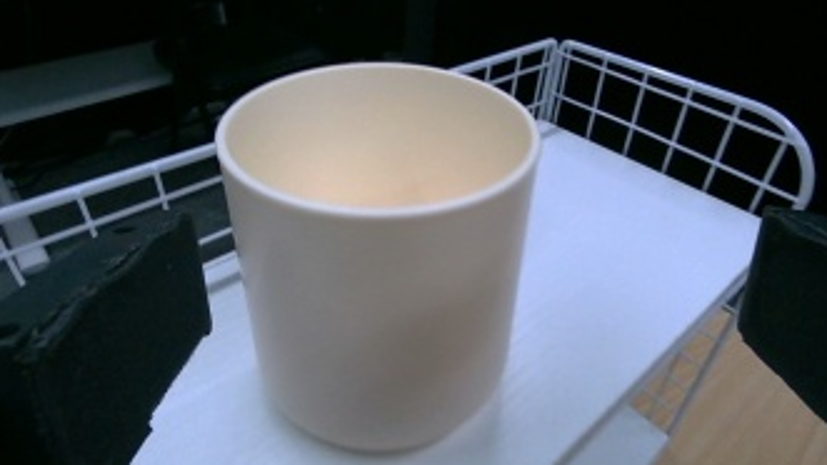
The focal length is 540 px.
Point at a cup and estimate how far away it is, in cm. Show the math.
Position in the image: (378, 153)
Edges: (362, 62), (435, 438)
Size in pixels = √((435 − 362)² + (438 − 62)²) = 383 px
Actual size ≈ 11.6 cm
Depth = focal length × actual size ÷ size in pixels = 540 × 11.6 ÷ 383 = 16.4 cm
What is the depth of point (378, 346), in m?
0.129
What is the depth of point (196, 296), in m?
0.088
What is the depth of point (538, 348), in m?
0.197
